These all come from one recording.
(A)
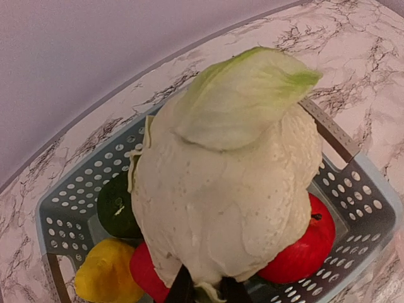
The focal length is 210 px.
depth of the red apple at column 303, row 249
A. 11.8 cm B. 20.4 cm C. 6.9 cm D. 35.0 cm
A
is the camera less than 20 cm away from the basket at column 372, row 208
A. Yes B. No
A
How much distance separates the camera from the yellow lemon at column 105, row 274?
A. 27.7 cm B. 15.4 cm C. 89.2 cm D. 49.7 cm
B
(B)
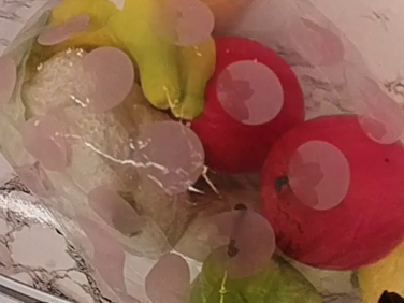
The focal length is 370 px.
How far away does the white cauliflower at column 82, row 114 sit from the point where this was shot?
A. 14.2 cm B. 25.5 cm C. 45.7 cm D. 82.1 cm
A
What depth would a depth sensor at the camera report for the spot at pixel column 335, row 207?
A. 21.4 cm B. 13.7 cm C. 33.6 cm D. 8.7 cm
B
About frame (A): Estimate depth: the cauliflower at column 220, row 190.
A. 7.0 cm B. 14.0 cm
A
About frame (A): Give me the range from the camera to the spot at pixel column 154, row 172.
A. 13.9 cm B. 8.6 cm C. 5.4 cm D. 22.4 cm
B
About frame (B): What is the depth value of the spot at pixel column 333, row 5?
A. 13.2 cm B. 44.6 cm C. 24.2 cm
C
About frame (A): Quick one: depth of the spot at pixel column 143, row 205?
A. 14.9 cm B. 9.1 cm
B
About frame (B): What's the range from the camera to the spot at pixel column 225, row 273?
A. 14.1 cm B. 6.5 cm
A
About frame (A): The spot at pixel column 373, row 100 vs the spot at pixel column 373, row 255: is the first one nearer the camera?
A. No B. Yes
A
